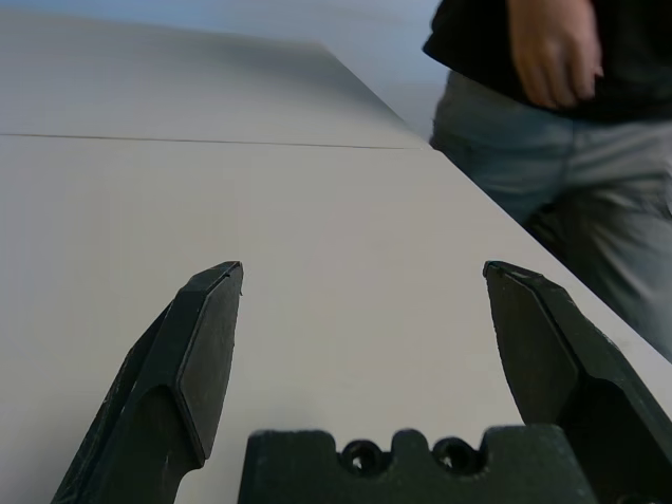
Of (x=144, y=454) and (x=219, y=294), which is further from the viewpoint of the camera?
(x=219, y=294)

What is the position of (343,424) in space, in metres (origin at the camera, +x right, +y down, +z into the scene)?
(0.004, 0.081, 0.195)

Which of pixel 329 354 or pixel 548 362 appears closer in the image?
pixel 548 362

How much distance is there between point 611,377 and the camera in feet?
0.245

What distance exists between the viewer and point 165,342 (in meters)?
0.083

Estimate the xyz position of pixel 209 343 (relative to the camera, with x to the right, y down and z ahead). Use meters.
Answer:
(-0.029, 0.021, 0.096)

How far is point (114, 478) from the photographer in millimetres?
61

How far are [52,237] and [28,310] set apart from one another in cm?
7.1

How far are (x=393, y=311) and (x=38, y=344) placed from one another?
7.68 inches

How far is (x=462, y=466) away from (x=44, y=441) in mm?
183

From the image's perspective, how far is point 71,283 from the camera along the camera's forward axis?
24.4 centimetres

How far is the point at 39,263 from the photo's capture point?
0.834ft

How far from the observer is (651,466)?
0.066 metres

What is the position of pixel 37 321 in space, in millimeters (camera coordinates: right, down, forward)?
(-160, 37, 218)

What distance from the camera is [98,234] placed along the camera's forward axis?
28.6cm

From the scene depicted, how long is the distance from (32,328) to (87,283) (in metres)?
0.039

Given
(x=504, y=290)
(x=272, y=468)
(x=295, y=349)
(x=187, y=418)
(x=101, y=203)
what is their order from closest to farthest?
(x=272, y=468) < (x=187, y=418) < (x=504, y=290) < (x=295, y=349) < (x=101, y=203)

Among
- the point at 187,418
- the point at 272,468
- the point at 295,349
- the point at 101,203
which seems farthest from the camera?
the point at 101,203

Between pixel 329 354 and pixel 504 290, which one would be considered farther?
pixel 329 354

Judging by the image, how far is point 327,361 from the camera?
0.223 meters

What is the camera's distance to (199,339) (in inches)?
3.45

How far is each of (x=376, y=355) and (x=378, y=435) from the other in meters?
0.048
